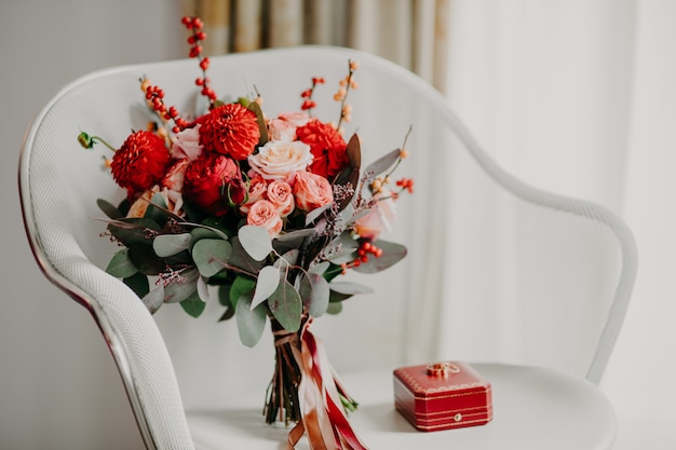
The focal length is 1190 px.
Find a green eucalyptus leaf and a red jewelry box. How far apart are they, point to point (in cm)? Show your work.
Green eucalyptus leaf: pixel (249, 321), depth ≈ 116.9 cm
Red jewelry box: pixel (442, 396), depth ≈ 121.3 cm
Gap across the image ≈ 20.9 cm
Depth gap = 121.3 − 116.9 = 4.4 cm
Total distance = √(gap across the image² + depth gap²) = √(20.9² + 4.4²) = 21.4 cm
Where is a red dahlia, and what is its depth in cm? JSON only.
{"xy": [139, 162], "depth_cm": 120.1}
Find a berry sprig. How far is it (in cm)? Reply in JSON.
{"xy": [201, 58], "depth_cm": 140.3}
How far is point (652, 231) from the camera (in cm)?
155.8
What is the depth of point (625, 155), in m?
1.555
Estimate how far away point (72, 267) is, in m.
1.111
